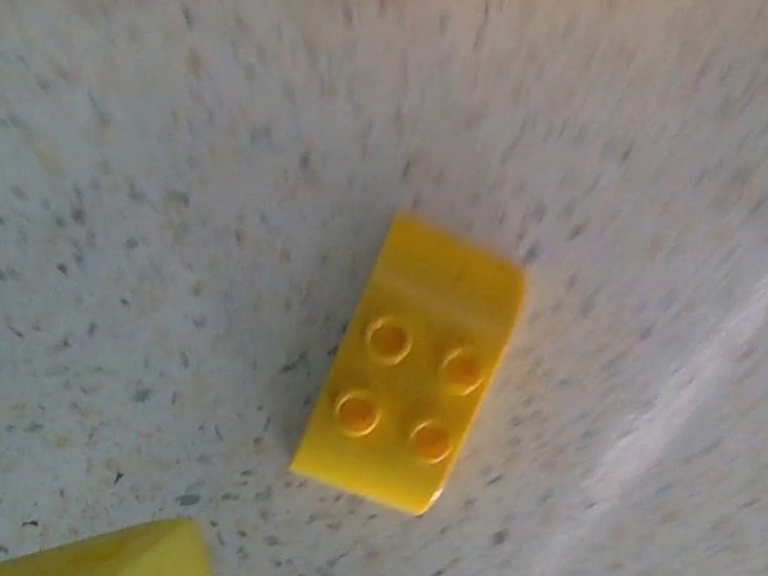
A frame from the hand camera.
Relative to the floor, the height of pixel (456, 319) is 19 mm.
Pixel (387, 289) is 20 mm above the floor.
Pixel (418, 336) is 20 mm above the floor.
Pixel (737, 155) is 0 mm above the floor.
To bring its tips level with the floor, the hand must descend 69 mm.
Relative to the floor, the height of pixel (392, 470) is 19 mm.
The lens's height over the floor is 154 mm.
